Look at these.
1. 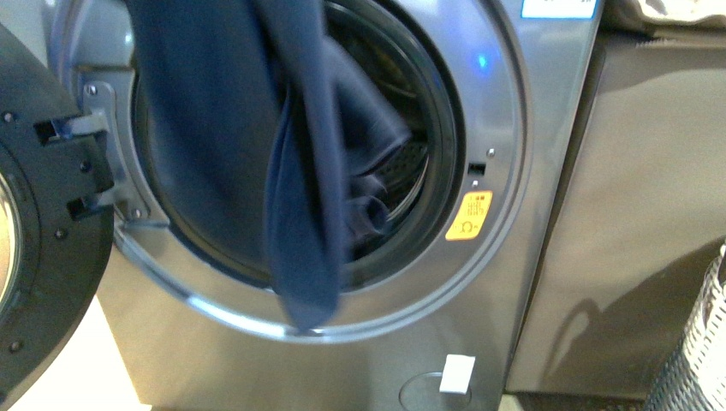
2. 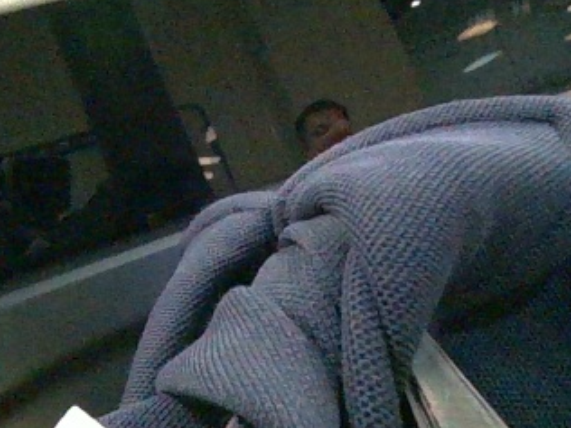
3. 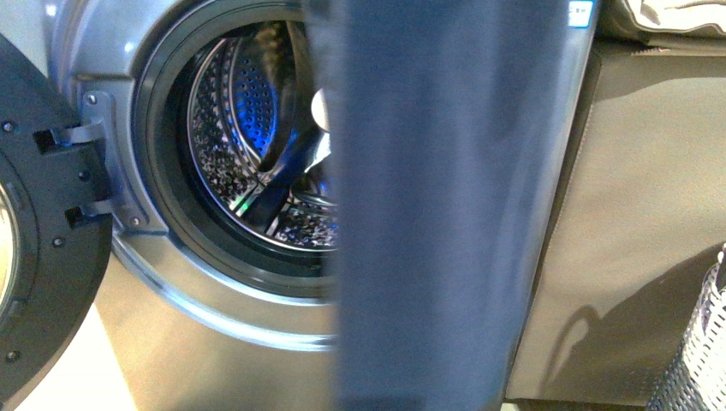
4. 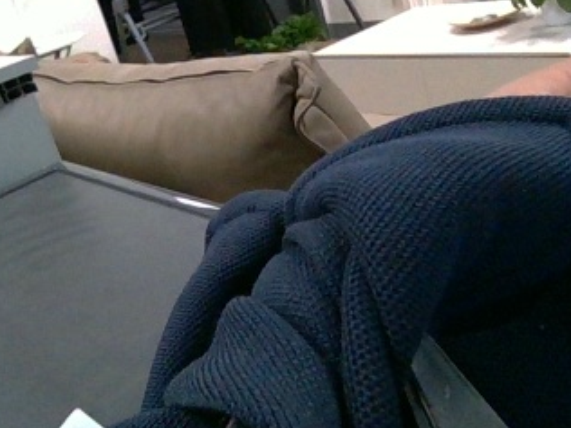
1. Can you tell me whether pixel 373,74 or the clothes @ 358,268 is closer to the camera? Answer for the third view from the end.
the clothes @ 358,268
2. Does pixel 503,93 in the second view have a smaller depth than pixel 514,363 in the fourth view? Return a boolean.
false
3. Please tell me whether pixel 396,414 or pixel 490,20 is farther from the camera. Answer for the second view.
pixel 490,20
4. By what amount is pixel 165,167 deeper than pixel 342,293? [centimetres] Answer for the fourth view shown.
around 79.4 cm
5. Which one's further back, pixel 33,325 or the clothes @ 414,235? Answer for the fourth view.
pixel 33,325
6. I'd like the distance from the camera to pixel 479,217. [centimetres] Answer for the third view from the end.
around 9.0 cm
